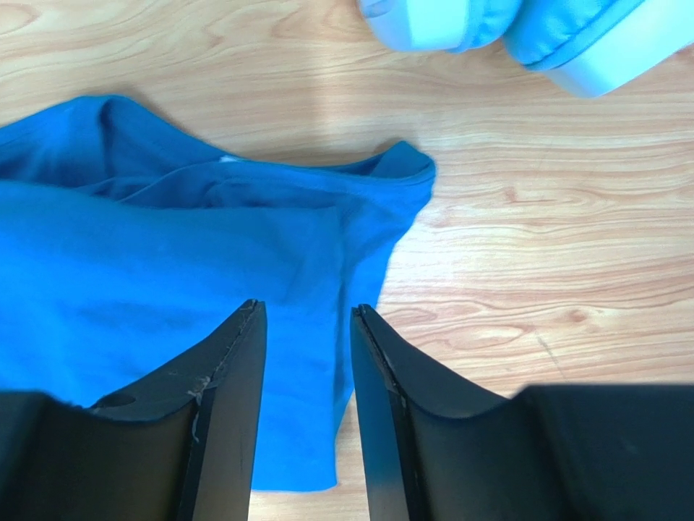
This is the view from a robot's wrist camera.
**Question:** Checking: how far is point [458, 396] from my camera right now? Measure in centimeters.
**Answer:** 7.8 centimeters

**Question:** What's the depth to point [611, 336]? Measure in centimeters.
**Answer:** 28.2 centimeters

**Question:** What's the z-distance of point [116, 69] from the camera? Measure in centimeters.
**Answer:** 22.1 centimeters

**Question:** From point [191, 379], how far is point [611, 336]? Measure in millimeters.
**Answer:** 269 millimeters

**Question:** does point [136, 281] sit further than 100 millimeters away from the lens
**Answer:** yep

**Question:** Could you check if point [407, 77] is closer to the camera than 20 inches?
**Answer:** yep

